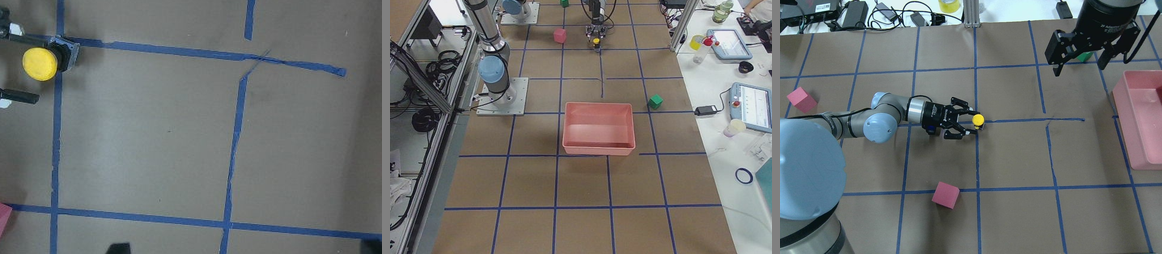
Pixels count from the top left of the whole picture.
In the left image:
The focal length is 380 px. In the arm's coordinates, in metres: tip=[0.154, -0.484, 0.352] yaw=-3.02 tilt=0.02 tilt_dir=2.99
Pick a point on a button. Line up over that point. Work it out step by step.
Button: at (39, 62)
Spot straight below the gripper: (220, 128)
Offset right in the picture ≈ -0.200 m
Offset up in the picture ≈ 0.091 m
Picture right, in the arm's axes = (cos(yaw), sin(yaw)) = (cos(-3.02), sin(-3.02)) = (-0.993, -0.121)
Picture up, in the arm's axes = (-sin(yaw), cos(yaw)) = (0.121, -0.993)
Move = offset right * picture right + offset up * picture up = -0.200 * (-0.993, -0.121) + 0.091 * (0.121, -0.993) = (0.210, -0.066) m
New position = tip + move = (0.154, -0.484) + (0.210, -0.066) = (0.364, -0.550) m
Length of the move = sqrt(0.210^2 + (-0.066)^2) = 0.220 m
Lined up to begin with (within 0.02 m)? 0.220 >= 0.02, so no
